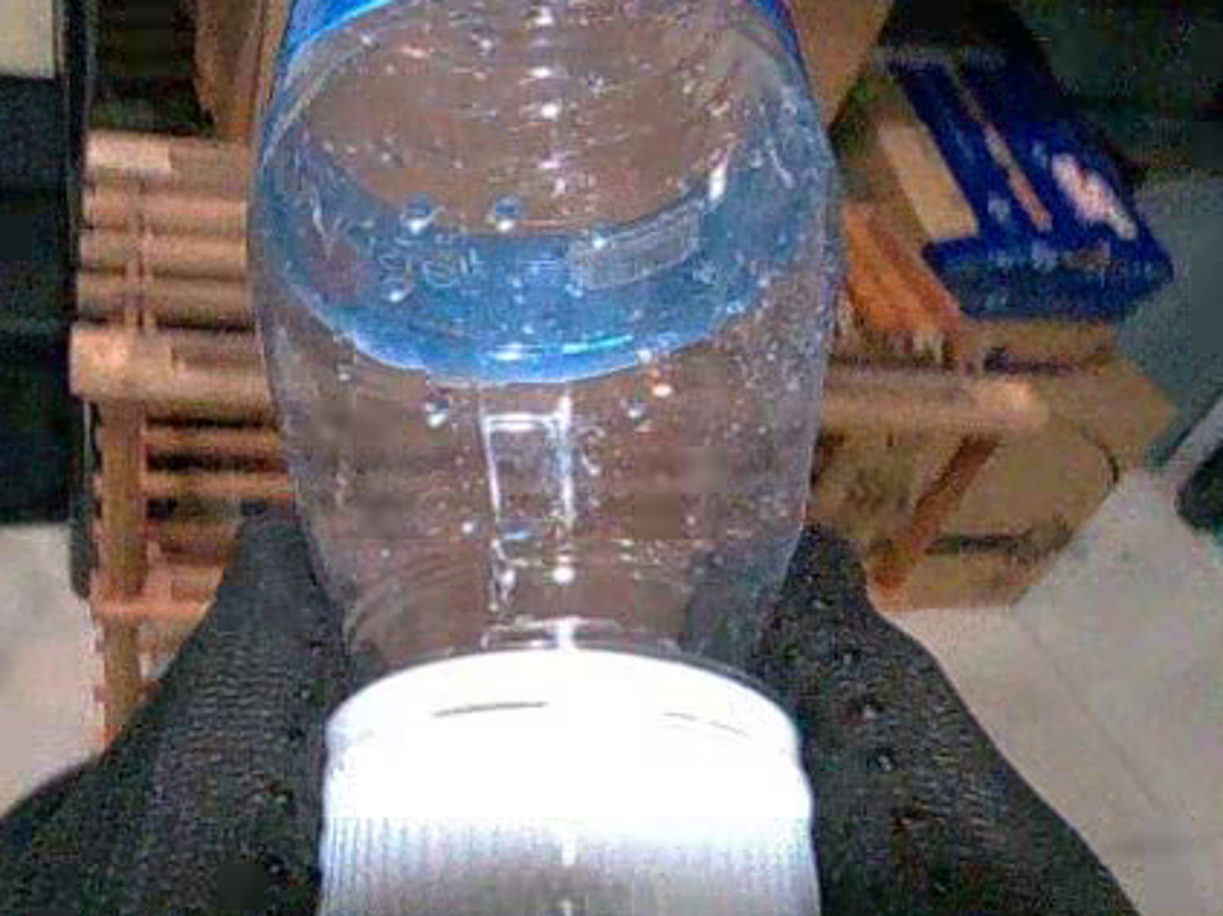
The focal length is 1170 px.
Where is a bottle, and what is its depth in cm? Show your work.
Location: (543, 215)
Edge pixels: (282, 418), (815, 418)
Size in the image = 815 - 282 = 533 px
True size ~ 3.8 cm
Depth = focal length * true size / size in the image = 1170 * 3.8 / 533 = 8.3 cm
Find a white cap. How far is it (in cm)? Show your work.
Location: (569, 833)
Edge pixels: (323, 844), (810, 844)
Size in the image = 810 - 323 = 487 px
True size ~ 2.7 cm
Depth = focal length * true size / size in the image = 1170 * 2.7 / 487 = 6.5 cm
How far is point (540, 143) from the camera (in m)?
0.083
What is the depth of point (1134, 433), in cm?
107.1
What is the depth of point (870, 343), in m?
0.739
